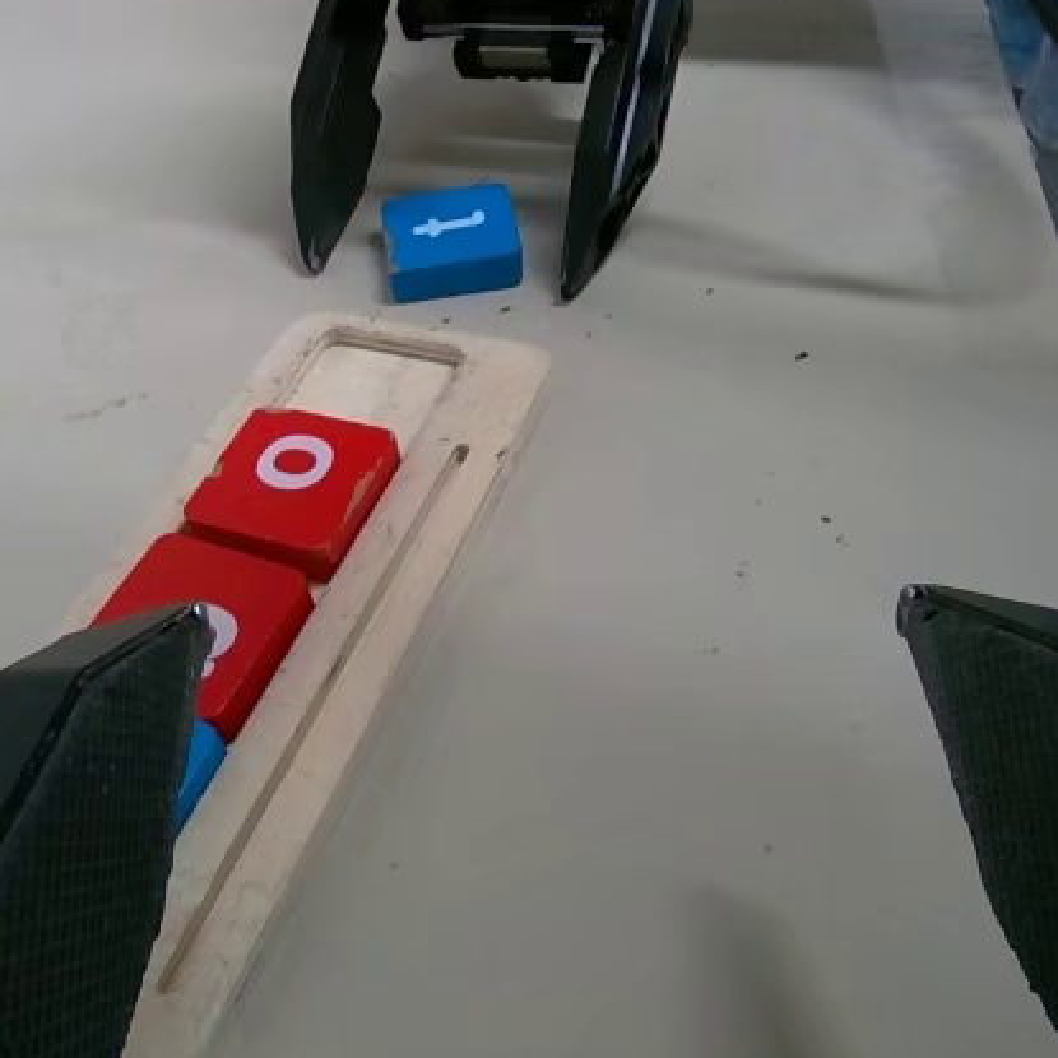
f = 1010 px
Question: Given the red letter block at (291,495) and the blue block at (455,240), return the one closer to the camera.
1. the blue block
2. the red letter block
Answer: 2

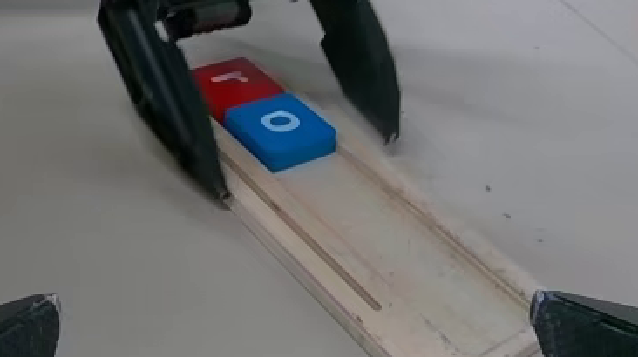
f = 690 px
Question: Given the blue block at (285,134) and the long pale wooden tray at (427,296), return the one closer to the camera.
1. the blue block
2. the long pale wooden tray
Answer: 2

